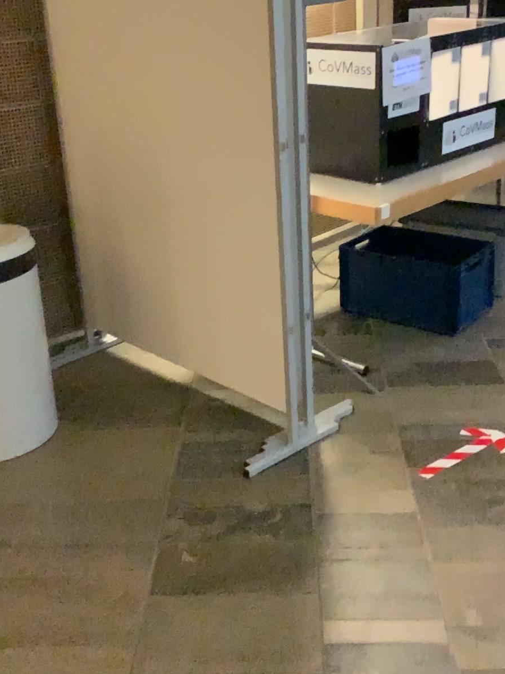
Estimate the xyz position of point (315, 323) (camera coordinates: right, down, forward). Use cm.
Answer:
(28, -6, 391)

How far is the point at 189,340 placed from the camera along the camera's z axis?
11.0ft

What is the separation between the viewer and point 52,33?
3.36m

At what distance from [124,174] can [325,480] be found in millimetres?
1321

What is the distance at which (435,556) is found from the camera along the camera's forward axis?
2532mm

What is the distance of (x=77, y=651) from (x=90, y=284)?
183cm

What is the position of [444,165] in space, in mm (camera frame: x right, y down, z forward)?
(766, -684, 3563)

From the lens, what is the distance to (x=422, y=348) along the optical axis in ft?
12.3

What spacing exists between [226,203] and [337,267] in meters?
1.20

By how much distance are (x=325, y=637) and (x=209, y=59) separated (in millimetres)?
1703

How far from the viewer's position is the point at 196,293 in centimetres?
321

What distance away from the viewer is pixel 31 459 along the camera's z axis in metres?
3.12

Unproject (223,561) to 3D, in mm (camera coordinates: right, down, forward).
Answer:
(-83, 619, 2562)

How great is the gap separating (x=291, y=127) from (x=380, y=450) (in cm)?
112

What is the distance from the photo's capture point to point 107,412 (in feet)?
11.2

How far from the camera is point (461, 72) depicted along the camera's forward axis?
143 inches

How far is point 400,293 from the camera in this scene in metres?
3.94

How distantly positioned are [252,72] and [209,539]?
4.53 feet
